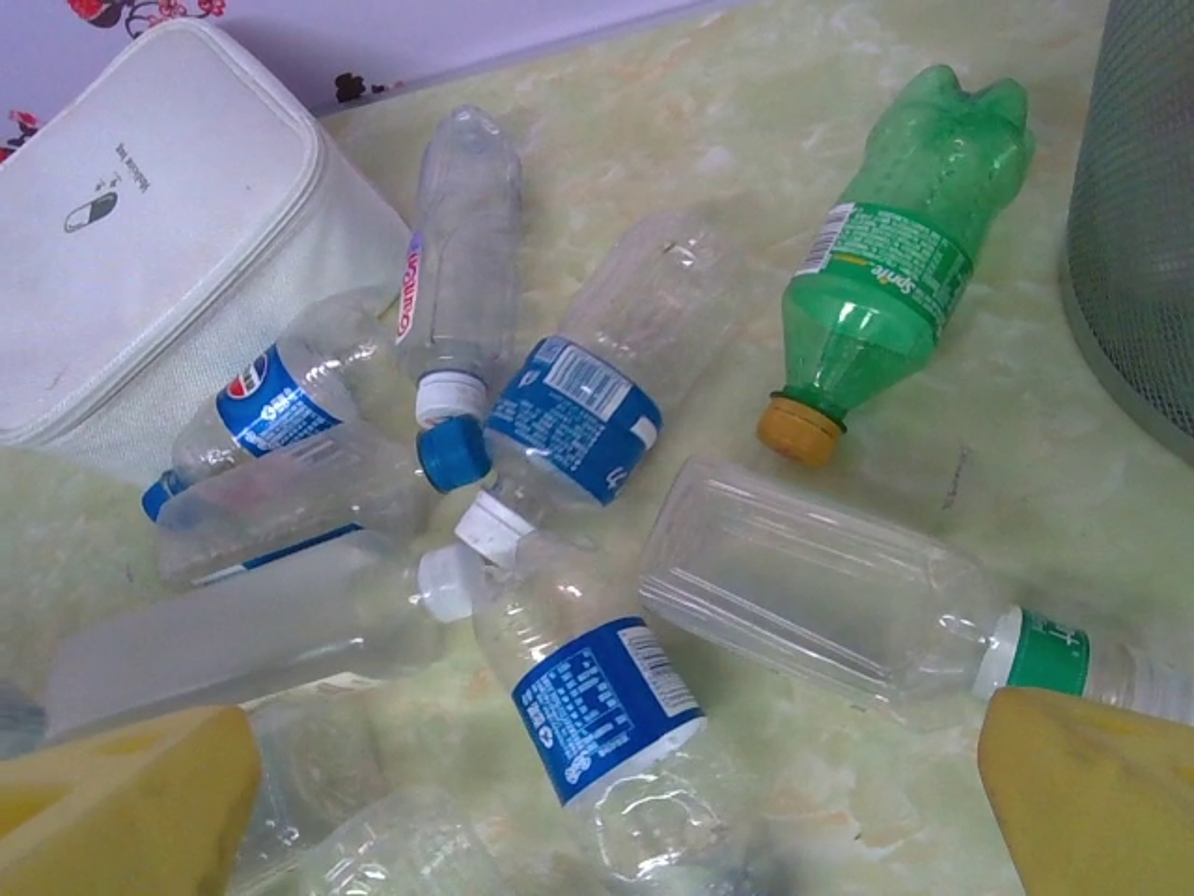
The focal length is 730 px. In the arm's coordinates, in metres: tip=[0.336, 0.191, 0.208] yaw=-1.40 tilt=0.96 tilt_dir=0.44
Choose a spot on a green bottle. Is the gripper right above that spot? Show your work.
Green bottle: pixel (877, 288)
Where the gripper would land: (810, 784)
Offset right in the image: about 0.054 m
Offset up in the image: about 0.158 m
Image right, in the arm's axes = (cos(yaw), sin(yaw)) = (cos(-1.40), sin(-1.40)) = (0.170, -0.985)
Image up, in the arm's axes = (-sin(yaw), cos(yaw)) = (0.985, 0.170)
Move = offset right * image right + offset up * image up = 0.054 * (0.170, -0.985) + 0.158 * (0.985, 0.170) = (0.165, -0.026) m
Goal = tip + move = (0.336, 0.191) + (0.165, -0.026) = (0.501, 0.165) m
Length of the move = sqrt(0.165^2 + (-0.026)^2) = 0.167 m
Lined up (within 0.02 m)? 0.167 >= 0.02, so no
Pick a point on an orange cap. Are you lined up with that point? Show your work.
Orange cap: pixel (793, 430)
Where the gripper would land: (810, 784)
Offset right in the image: about 0.016 m (measured in the arm's xy plane; from this camera angle, the point appears left of the landing spot)
Offset up in the image: about 0.120 m
Image right, in the arm's axes = (cos(yaw), sin(yaw)) = (cos(-1.40), sin(-1.40)) = (0.170, -0.985)
Image up, in the arm's axes = (-sin(yaw), cos(yaw)) = (0.985, 0.170)
Move = offset right * image right + offset up * image up = 0.016 * (0.170, -0.985) + 0.120 * (0.985, 0.170) = (0.121, 0.005) m
Goal = tip + move = (0.336, 0.191) + (0.121, 0.005) = (0.457, 0.196) m
Length of the move = sqrt(0.121^2 + 0.005^2) = 0.121 m
Lined up (within 0.02 m)? 0.121 >= 0.02, so no
